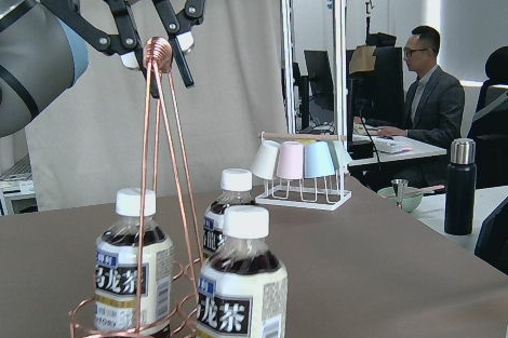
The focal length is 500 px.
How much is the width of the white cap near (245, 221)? The white cap near (245, 221): about 3 cm.
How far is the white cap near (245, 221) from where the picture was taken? Maybe 31 cm.
